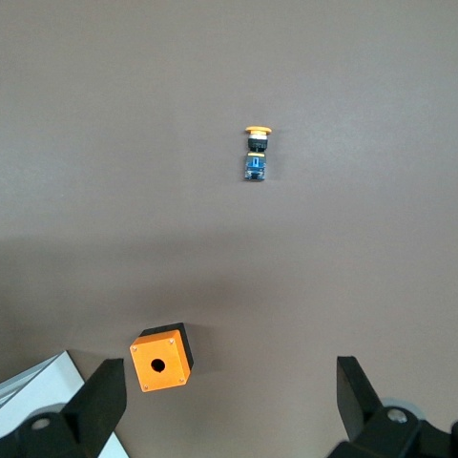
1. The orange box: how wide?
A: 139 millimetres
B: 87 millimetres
B
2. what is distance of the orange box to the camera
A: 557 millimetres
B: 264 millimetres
A
